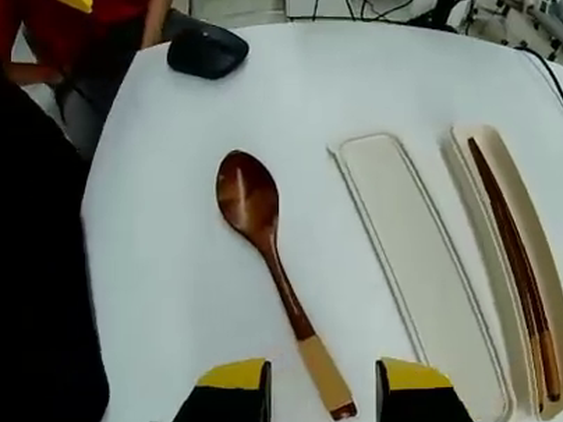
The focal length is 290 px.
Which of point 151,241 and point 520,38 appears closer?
point 151,241

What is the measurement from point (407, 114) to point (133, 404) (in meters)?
0.312

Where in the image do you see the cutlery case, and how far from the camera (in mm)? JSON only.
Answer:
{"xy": [549, 270], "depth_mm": 148}

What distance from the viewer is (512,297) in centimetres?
15.0

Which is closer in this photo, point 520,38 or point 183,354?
point 183,354

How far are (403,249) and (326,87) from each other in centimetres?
16.3

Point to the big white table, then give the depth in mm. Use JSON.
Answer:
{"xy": [176, 254], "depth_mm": 190}

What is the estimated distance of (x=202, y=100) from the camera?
254 millimetres

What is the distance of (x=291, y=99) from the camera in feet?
0.810

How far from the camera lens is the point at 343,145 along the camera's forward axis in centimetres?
22.0

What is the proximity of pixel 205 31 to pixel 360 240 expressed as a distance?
25.3 centimetres

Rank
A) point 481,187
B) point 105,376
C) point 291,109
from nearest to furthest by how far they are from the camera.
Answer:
1. point 105,376
2. point 481,187
3. point 291,109

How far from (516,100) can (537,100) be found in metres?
0.050

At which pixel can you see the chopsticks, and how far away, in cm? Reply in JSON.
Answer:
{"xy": [519, 270], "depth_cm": 15.8}

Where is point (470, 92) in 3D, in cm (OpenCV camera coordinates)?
(19.6, -13.2, 25.1)

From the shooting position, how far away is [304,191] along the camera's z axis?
0.205 meters

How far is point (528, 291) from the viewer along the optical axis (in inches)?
5.91

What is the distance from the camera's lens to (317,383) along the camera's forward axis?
0.478 ft

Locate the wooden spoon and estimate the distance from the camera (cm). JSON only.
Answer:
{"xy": [278, 276], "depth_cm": 17.5}

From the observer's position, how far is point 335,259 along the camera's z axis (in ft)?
0.597

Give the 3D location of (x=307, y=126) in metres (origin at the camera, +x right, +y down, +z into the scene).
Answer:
(0.020, -0.069, 0.232)
